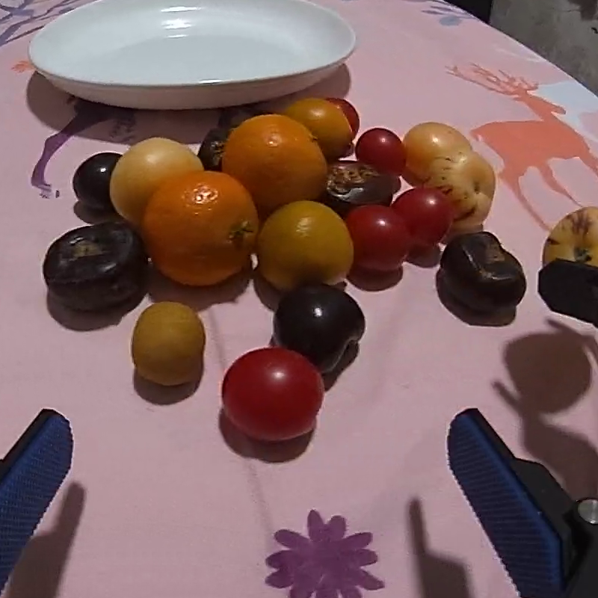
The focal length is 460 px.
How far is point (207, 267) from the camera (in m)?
0.171
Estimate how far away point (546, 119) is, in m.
0.326
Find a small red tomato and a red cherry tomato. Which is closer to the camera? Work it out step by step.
Small red tomato: pixel (379, 235), depth ≈ 18.4 cm
Red cherry tomato: pixel (271, 389), depth ≈ 13.3 cm
Depths: 13.3 < 18.4
Closer: red cherry tomato
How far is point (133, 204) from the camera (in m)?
0.187
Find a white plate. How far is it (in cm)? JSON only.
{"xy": [163, 45], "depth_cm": 34.7}
